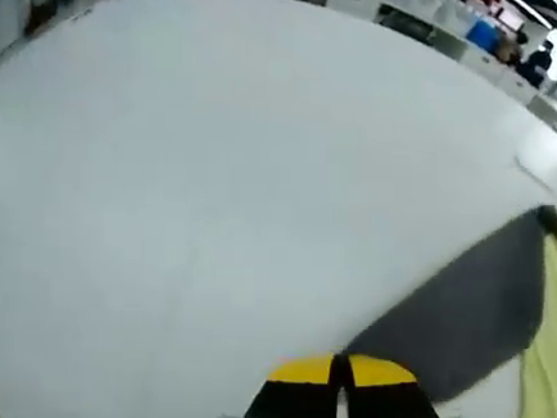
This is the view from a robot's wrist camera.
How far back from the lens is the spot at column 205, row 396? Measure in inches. roughly 5.3 in
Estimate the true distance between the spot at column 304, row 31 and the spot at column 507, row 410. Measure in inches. roughly 28.6 in
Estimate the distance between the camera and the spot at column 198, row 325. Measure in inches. roughly 6.3 in
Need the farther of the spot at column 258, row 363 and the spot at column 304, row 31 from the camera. the spot at column 304, row 31
